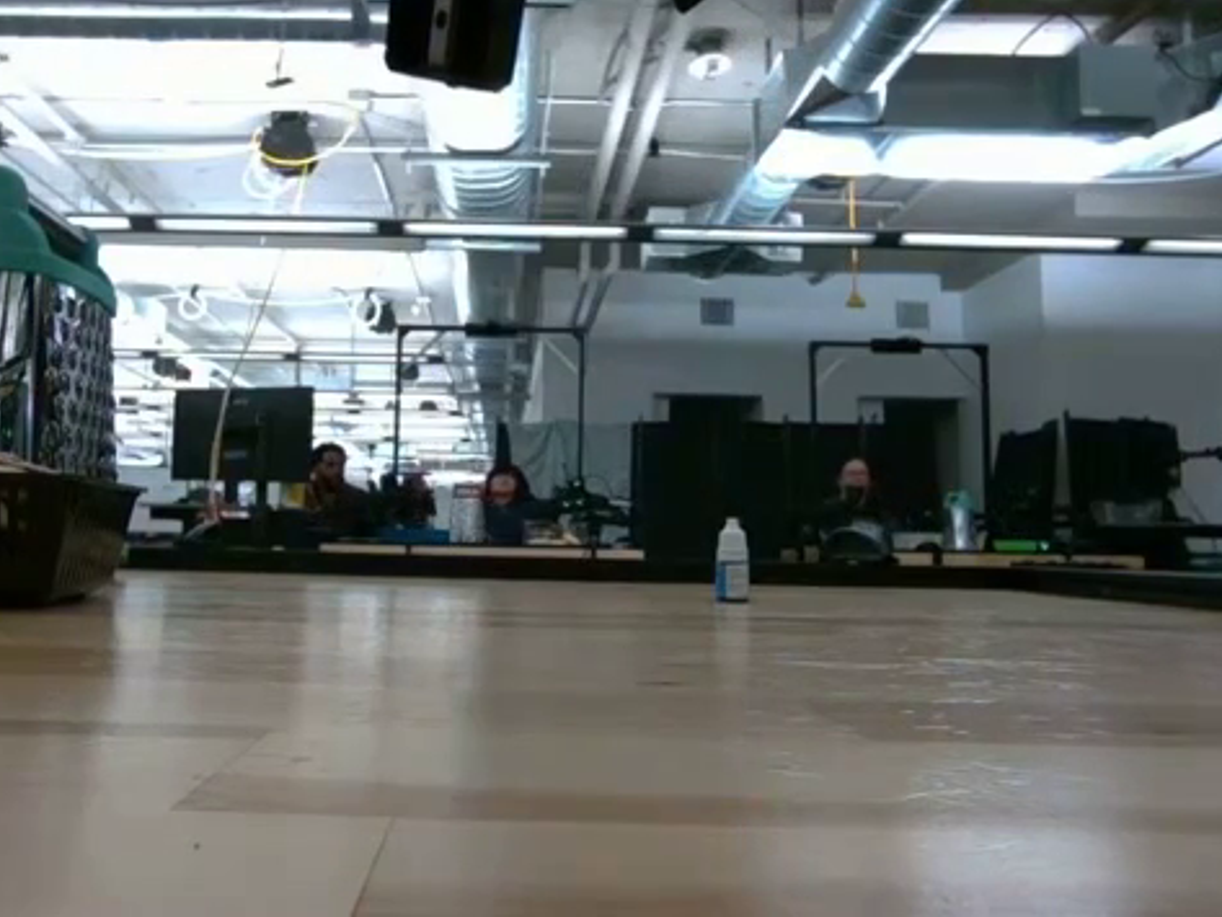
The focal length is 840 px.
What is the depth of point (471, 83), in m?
0.290
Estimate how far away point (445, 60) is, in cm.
30.7
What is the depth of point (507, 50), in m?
0.291
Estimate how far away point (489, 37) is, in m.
0.283
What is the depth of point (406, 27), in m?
0.323
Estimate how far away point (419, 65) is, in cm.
30.5
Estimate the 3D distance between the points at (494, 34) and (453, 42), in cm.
2.8
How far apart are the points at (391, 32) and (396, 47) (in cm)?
0.6
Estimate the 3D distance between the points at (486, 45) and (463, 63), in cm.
3.1
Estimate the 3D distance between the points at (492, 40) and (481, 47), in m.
0.004
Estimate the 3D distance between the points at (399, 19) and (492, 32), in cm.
5.6
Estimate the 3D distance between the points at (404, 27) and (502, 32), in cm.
5.6
